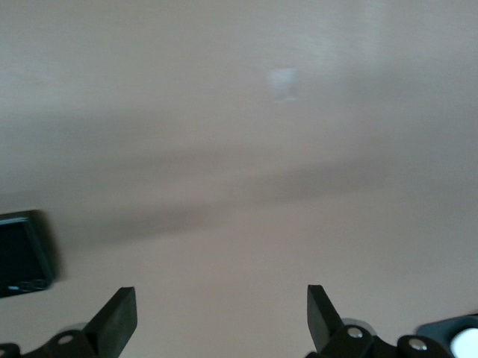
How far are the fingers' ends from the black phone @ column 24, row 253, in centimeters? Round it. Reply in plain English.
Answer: Distance from the claw tips to the black phone @ column 24, row 253 is estimated at 23 centimeters.
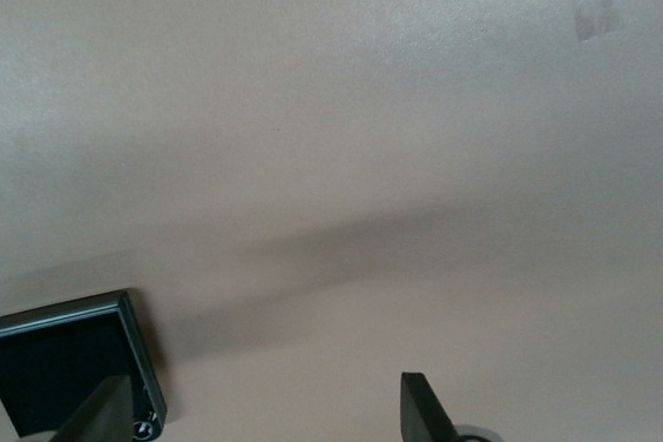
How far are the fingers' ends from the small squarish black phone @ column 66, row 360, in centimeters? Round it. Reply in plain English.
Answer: Distance from the claw tips to the small squarish black phone @ column 66, row 360 is estimated at 12 centimeters.
